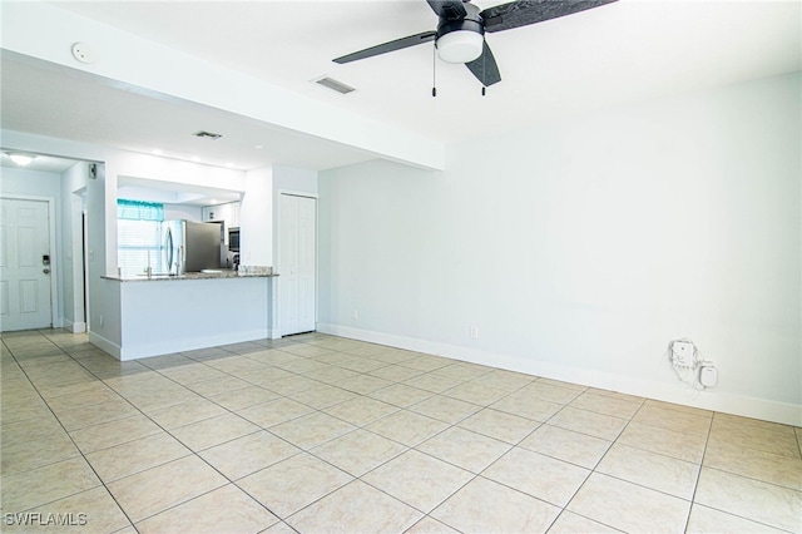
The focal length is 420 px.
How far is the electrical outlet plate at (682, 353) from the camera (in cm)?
343.9
